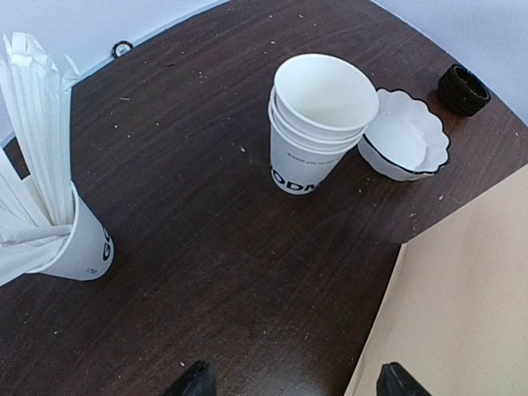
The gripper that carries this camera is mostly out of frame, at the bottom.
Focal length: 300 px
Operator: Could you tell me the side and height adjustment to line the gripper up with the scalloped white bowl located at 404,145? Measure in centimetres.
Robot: right by 14.9 cm, up by 2.6 cm
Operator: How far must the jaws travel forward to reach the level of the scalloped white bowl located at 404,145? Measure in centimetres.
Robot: 34.0 cm
